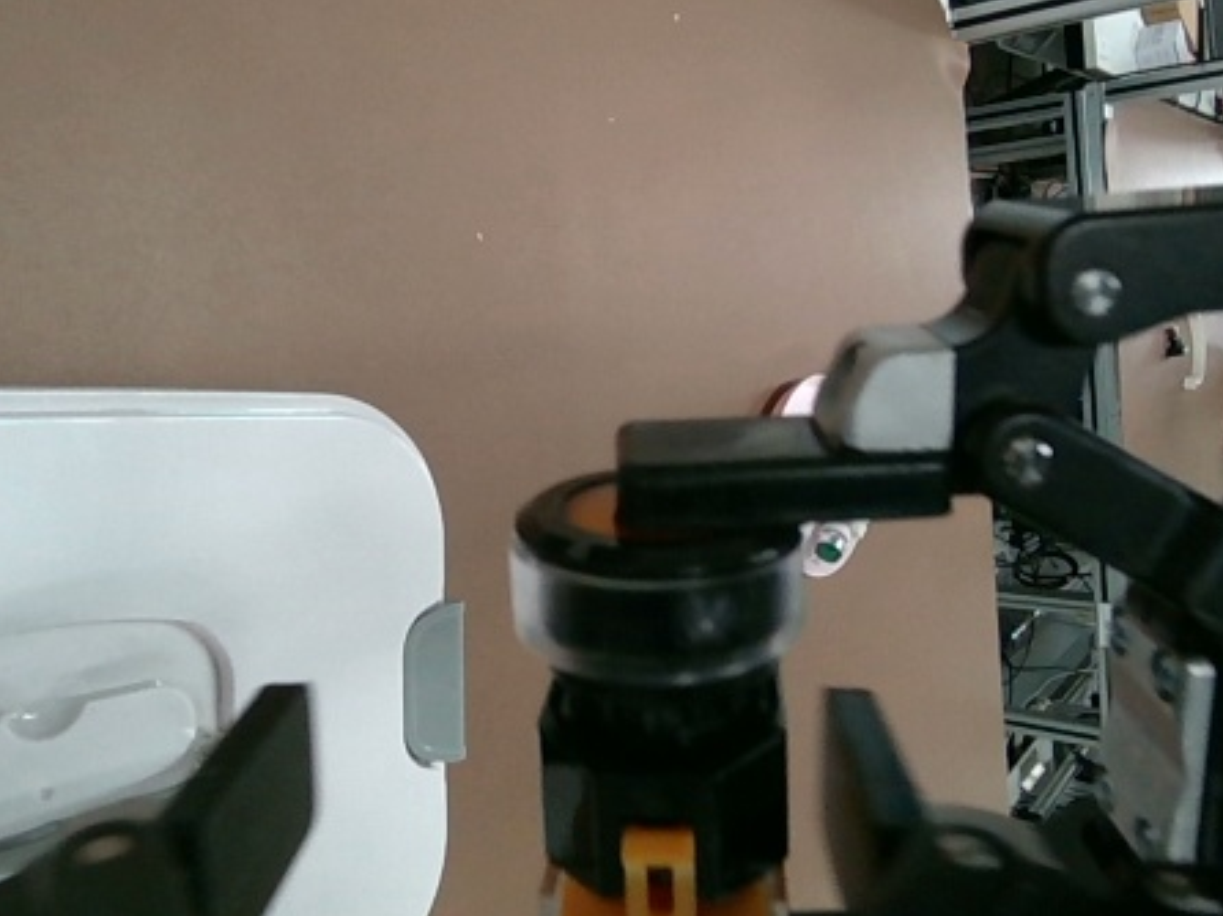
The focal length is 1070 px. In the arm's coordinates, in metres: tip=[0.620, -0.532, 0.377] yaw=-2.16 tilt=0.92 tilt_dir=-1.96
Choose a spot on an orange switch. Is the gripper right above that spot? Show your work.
Orange switch: at (664, 799)
Going straight down, the gripper lands at: (567, 761)
Offset right in the picture ≈ -0.006 m (as if seen from straight overhead; perspective puts the point's pixel right of the landing spot)
Offset up in the picture ≈ 0.000 m
Picture right, in the arm's axes = (cos(yaw), sin(yaw)) = (cos(-2.16), sin(-2.16)) = (-0.556, -0.831)
Picture up, in the arm's axes = (-sin(yaw), cos(yaw)) = (0.831, -0.556)
Move = offset right × picture right + offset up × picture up = -0.006 × (-0.556, -0.831) + 0.000 × (0.831, -0.556) = (0.003, 0.005) m
Target = tip + move = (0.620, -0.532) + (0.003, 0.005) = (0.623, -0.527) m
Distance to move = √(0.003² + 0.005²) = 0.006 m
Lined up (within 0.02 m)? 0.006 < 0.02, so yes
